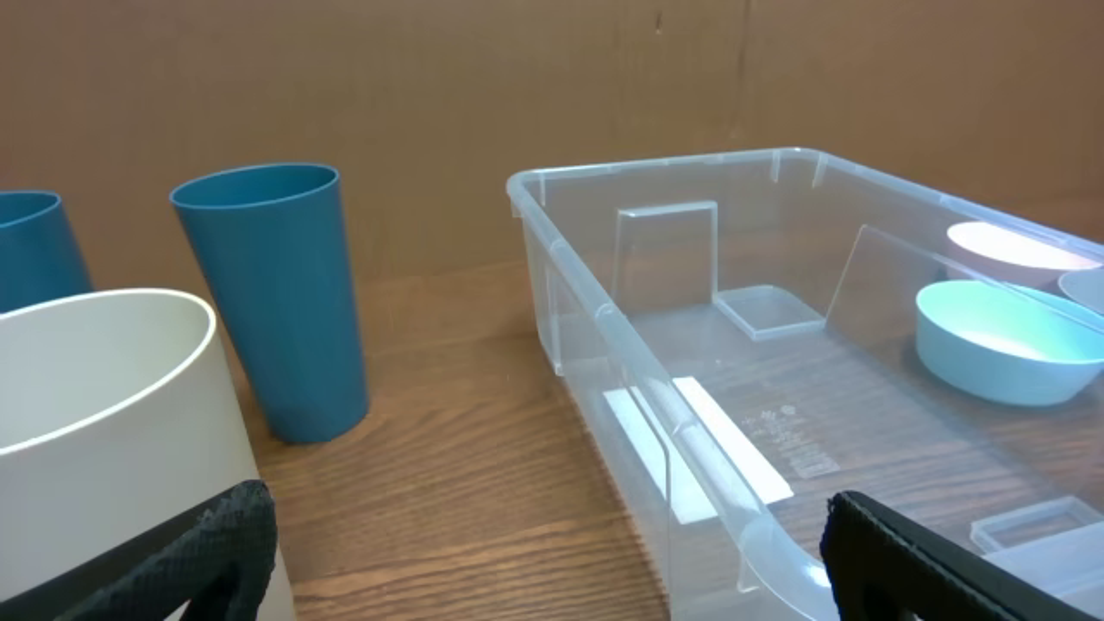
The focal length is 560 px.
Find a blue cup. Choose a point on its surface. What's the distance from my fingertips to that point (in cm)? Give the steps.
Where the fingertips would meet: pixel (550, 510), depth: about 9.5 cm
Blue cup: pixel (259, 213), depth: about 29.0 cm
Ahead = object depth - fingertip depth = 29.0 - 9.5 = 19.5 cm
Right of the fingertips: about -15.3 cm
Down from the fingertips: about -8.5 cm
Total distance = sqrt(ahead^2 + right^2 + down^2) = sqrt(19.5^2 + (-15.3)^2 + (-8.5)^2) = 26.2 cm
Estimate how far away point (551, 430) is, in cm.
37.6
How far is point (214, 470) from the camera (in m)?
0.17
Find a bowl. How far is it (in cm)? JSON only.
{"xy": [1006, 347], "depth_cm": 34.0}
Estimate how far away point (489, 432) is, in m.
0.38
